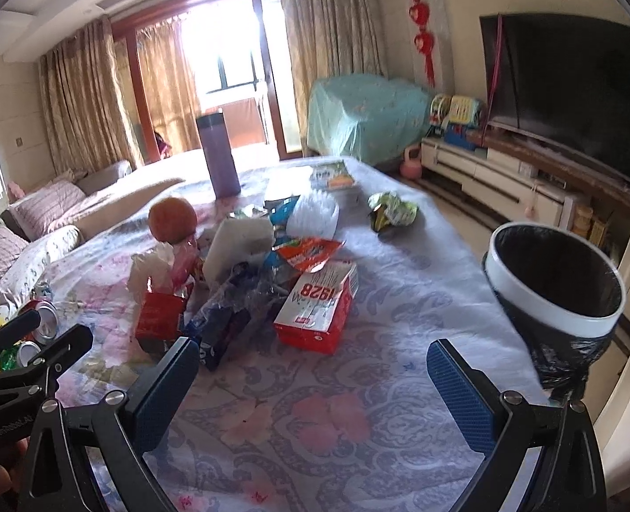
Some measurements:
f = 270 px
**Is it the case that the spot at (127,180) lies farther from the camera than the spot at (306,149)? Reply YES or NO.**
NO.

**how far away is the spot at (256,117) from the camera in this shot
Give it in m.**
Roughly 3.13 m.

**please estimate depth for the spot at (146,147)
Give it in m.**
Roughly 2.08 m.

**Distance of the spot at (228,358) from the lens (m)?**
Roughly 0.21 m.

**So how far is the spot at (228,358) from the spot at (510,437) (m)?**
Roughly 0.21 m.

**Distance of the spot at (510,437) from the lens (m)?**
Roughly 0.05 m.

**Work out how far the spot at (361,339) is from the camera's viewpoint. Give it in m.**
Roughly 0.21 m.

